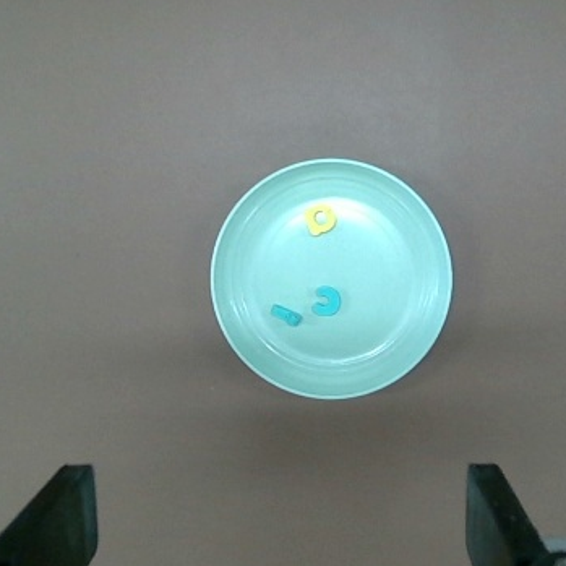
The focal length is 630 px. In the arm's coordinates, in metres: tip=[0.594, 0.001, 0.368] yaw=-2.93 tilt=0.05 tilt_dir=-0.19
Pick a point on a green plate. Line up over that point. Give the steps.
Green plate: at (334, 224)
Going straight down, the gripper lands at: (333, 284)
Gap right in the picture ≈ 0.003 m
Gap up in the picture ≈ 0.051 m
Picture right, in the arm's axes = (cos(yaw), sin(yaw)) = (cos(-2.93), sin(-2.93)) = (-0.978, -0.210)
Picture up, in the arm's axes = (-sin(yaw), cos(yaw)) = (0.210, -0.978)
Move = gap right × picture right + gap up × picture up = 0.003 × (-0.978, -0.210) + 0.051 × (0.210, -0.978) = (0.008, -0.051) m
Target = tip + move = (0.594, 0.001) + (0.008, -0.051) = (0.602, -0.050) m
Length of the move = √(0.008² + (-0.051)²) = 0.052 m
Already lined up (within 0.02 m)? 0.052 ≥ 0.02, so no
